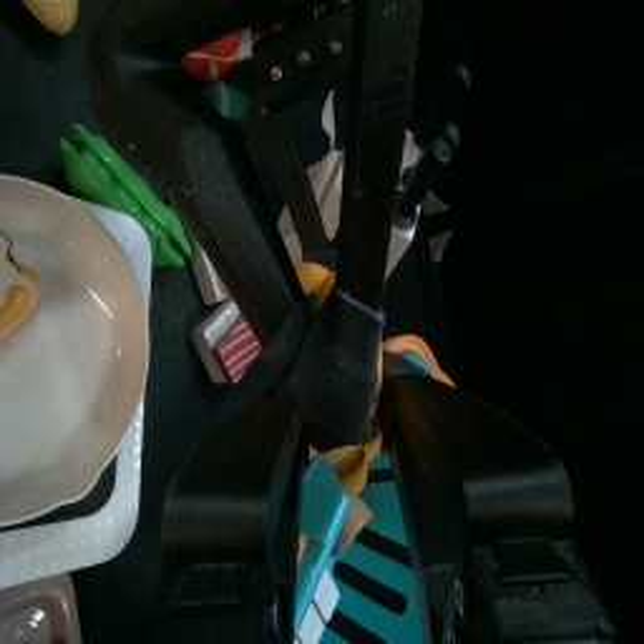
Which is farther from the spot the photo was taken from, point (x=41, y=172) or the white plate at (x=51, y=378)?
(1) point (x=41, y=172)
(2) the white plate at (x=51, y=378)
1
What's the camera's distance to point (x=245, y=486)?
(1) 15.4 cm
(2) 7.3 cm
2
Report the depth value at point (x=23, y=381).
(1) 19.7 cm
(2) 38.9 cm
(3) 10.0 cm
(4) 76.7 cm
1
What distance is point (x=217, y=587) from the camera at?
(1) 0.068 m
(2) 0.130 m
1
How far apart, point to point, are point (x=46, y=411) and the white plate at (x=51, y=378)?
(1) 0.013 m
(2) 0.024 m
1
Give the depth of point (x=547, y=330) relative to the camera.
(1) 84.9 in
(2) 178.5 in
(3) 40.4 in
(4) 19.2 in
4
